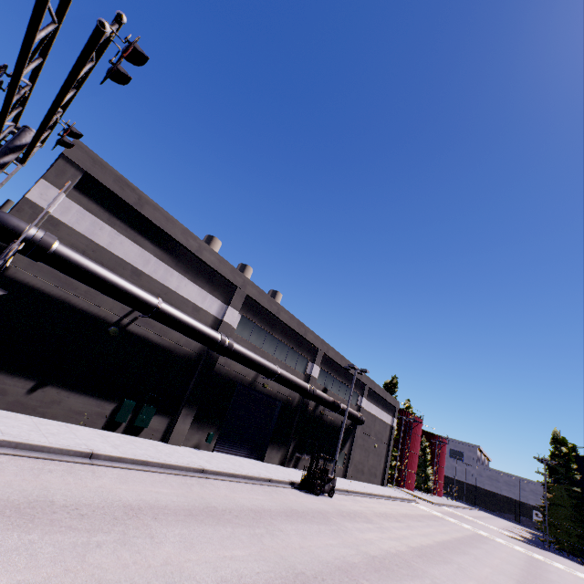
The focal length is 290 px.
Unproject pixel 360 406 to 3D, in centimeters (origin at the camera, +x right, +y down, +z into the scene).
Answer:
(783, 1302, 3319)

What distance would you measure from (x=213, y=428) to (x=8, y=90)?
17.6m

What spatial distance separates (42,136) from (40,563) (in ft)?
32.8

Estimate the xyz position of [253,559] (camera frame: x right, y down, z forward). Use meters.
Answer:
(-0.96, 6.61, 7.21)

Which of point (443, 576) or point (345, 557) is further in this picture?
point (443, 576)

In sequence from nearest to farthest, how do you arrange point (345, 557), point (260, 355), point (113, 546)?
point (113, 546), point (345, 557), point (260, 355)

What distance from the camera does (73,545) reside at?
211 inches

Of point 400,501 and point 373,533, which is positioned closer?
point 373,533

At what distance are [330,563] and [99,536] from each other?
6519 millimetres

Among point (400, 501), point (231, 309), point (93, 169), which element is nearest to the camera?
point (93, 169)

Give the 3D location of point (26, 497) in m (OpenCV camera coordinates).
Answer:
(-5.78, 4.48, 6.36)

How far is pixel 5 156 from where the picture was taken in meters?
9.44

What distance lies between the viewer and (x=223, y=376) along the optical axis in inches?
748

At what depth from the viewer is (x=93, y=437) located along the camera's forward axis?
1189 centimetres

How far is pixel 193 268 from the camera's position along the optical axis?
17.5 m

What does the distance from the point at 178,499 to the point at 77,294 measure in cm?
958

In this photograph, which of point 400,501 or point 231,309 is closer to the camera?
point 231,309

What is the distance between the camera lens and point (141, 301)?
13.8 metres

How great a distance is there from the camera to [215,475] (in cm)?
1367

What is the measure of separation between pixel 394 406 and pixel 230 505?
3568 centimetres

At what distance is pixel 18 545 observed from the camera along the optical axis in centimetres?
487

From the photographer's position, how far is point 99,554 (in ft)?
17.6

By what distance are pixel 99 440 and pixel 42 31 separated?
1299 centimetres
